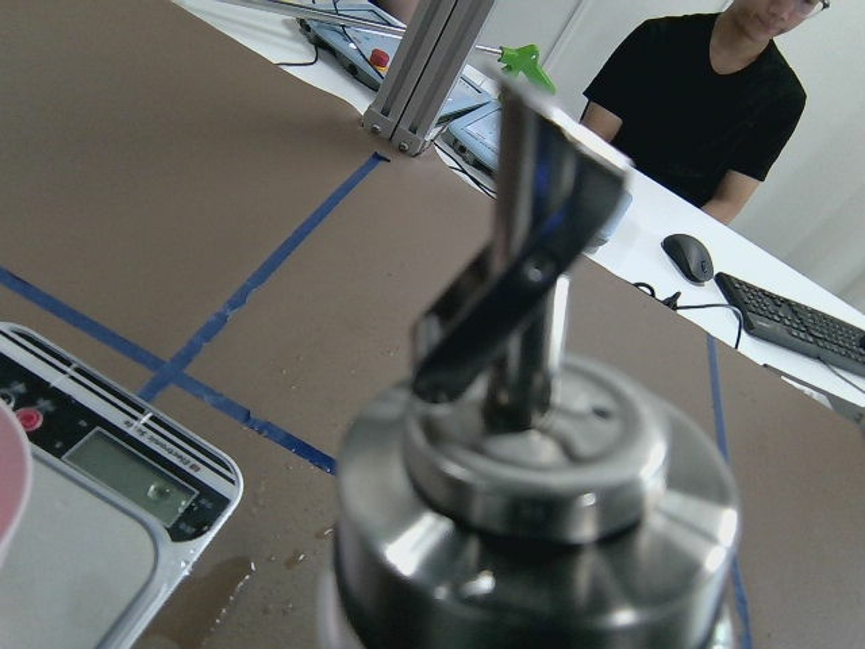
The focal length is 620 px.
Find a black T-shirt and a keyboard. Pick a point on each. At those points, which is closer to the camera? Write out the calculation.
Black T-shirt: at (698, 125), depth ≈ 144.6 cm
Keyboard: at (773, 318), depth ≈ 102.9 cm
Comparison: 102.9 < 144.6
Answer: keyboard
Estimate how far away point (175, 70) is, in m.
0.554
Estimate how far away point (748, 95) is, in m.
1.411
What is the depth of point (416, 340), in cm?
15.2
